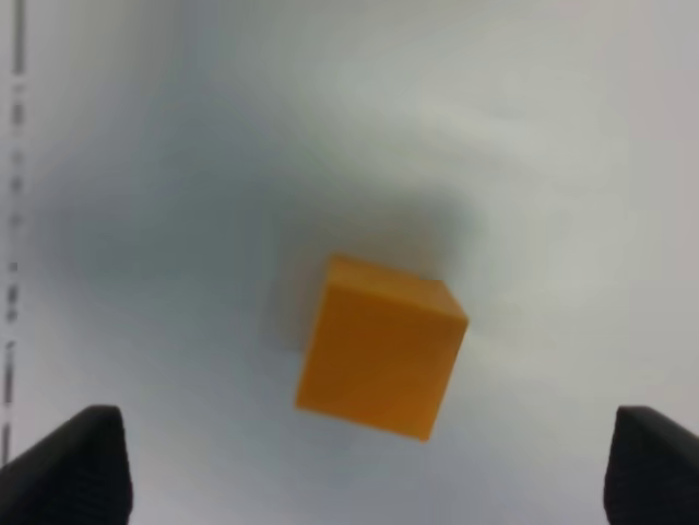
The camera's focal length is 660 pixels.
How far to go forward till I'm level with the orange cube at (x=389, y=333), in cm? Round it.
Around 6 centimeters forward.
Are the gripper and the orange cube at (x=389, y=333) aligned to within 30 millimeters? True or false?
true
